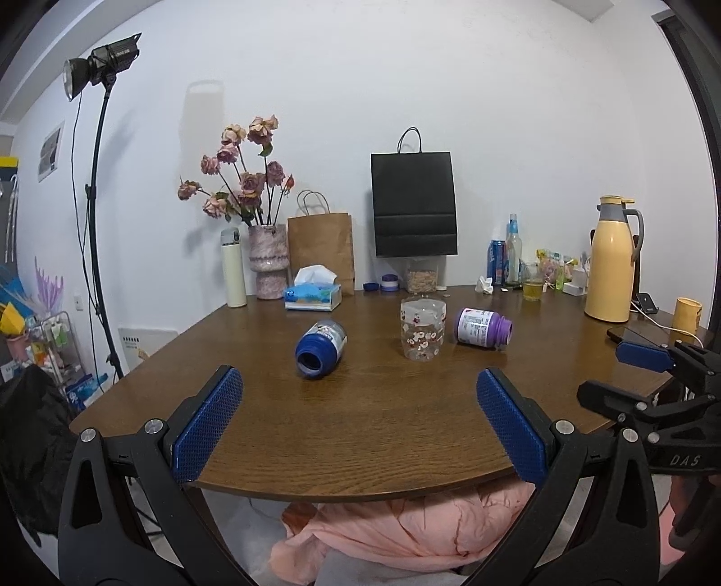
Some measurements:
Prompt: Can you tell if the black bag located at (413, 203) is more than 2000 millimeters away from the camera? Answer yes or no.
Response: no

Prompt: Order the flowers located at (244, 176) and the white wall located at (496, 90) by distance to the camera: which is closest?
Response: the flowers

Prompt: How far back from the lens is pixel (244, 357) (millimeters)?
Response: 447 millimeters

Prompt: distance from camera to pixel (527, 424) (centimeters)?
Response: 6.8 centimeters

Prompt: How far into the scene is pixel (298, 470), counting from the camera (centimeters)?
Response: 21.3 centimeters

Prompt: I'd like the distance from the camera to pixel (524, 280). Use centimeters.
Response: 74.2 centimeters

